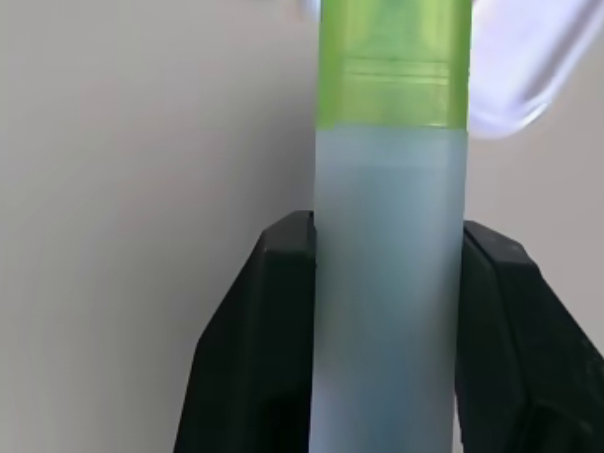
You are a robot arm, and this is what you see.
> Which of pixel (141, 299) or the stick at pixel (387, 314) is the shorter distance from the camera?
the stick at pixel (387, 314)
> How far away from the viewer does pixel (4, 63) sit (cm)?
22.1 centimeters
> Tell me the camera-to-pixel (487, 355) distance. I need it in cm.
9.2 centimeters
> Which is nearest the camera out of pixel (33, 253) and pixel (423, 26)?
pixel (423, 26)
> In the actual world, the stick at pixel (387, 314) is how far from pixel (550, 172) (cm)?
12.1 centimeters
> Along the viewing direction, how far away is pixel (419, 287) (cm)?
10.7 centimeters
